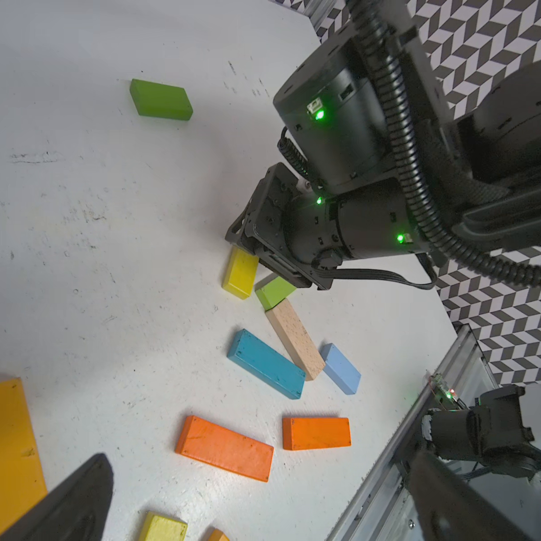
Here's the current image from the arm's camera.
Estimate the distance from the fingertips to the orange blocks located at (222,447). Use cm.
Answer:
18.3
